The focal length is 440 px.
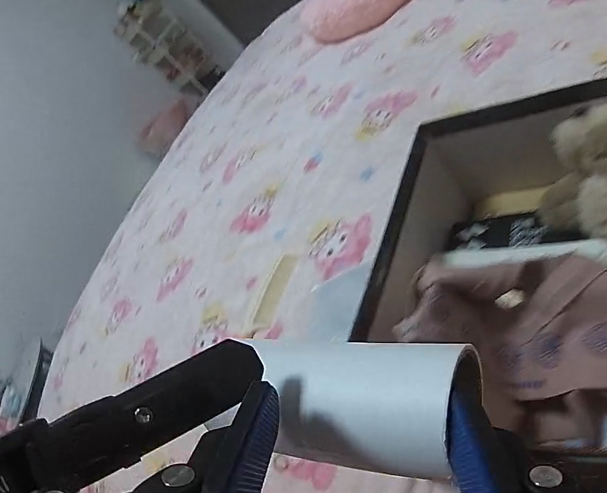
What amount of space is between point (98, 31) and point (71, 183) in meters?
0.94

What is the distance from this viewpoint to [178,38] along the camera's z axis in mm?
2459

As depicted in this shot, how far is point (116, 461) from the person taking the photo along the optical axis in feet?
0.31

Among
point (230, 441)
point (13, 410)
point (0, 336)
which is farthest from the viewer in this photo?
point (0, 336)

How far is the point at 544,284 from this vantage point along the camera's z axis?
0.565ft

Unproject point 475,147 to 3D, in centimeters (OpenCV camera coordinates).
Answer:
(12.8, -7.7, 31.0)

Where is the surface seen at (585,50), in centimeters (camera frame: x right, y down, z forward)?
(29.5, -22.1, 37.1)

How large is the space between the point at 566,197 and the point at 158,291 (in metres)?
0.61

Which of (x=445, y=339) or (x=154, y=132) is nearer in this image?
(x=445, y=339)

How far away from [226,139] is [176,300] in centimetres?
43.2

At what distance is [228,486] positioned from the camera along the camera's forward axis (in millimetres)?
73

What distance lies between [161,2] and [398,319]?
2.94m

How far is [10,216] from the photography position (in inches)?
71.99

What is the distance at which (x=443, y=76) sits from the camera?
1.691ft

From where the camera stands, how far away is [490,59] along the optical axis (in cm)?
46.8

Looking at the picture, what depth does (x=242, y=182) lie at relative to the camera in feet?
2.38

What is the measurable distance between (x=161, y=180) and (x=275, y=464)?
36.21 inches

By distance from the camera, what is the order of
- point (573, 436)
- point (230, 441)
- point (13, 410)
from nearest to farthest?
point (230, 441), point (573, 436), point (13, 410)

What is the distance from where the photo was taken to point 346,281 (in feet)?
1.33

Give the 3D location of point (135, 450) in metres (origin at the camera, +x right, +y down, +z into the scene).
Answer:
(-0.045, 0.052, 0.100)

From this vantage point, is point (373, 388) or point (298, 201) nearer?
point (373, 388)

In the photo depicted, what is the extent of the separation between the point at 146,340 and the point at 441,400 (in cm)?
59.7
